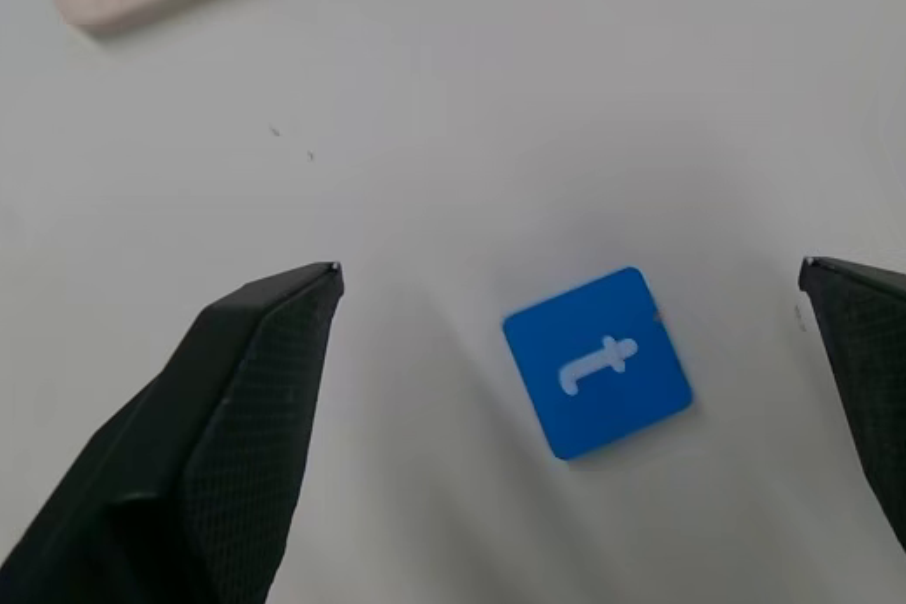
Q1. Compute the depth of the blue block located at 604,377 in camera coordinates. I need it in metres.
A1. 0.118

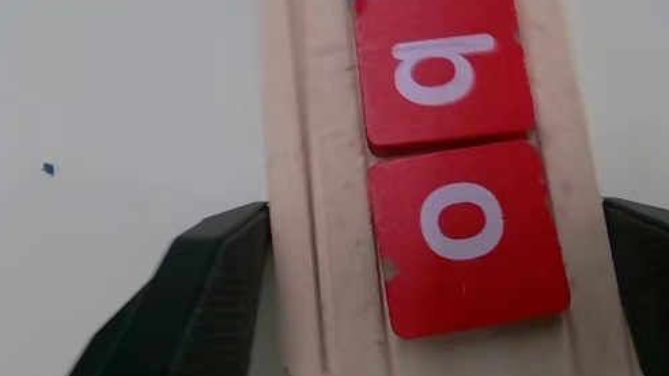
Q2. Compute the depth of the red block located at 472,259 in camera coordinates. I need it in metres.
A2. 0.086

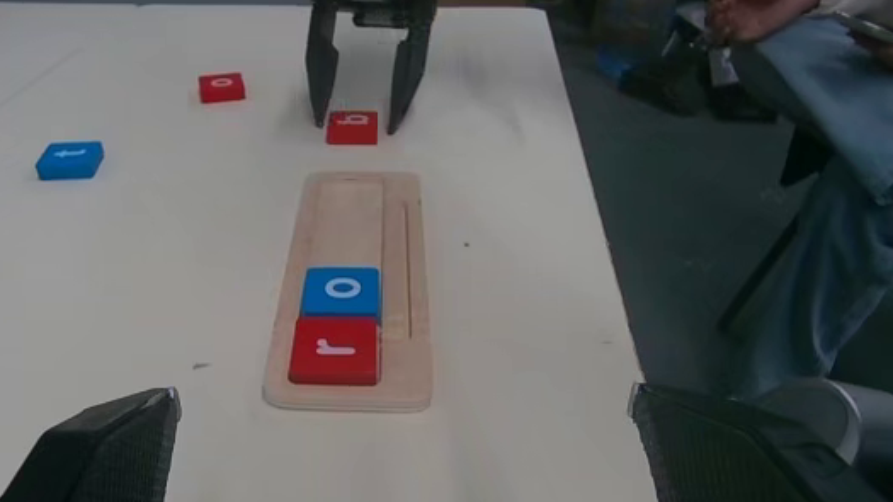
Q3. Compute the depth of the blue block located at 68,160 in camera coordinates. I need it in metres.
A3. 0.393

